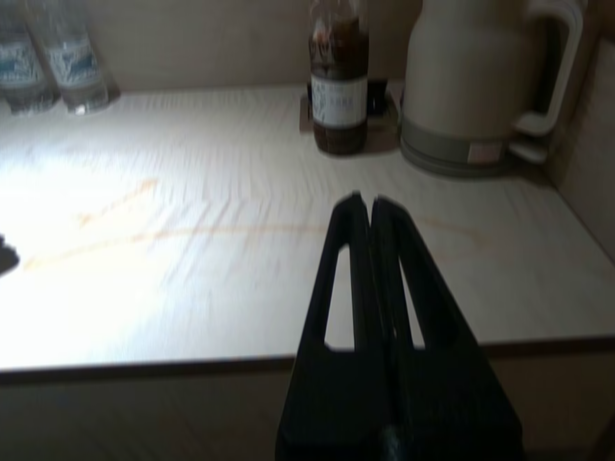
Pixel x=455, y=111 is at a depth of 44.9 cm.
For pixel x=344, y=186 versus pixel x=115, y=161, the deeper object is pixel x=115, y=161.
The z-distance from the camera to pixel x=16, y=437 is 38.5 cm.
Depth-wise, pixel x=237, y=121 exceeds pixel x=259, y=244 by 21.4 cm.
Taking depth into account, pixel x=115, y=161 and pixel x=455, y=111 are 40.5 cm apart.
